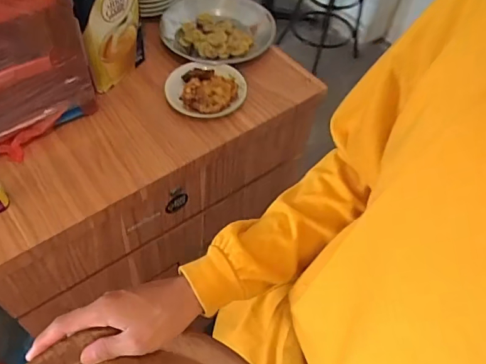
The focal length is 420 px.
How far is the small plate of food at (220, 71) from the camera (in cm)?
70.0
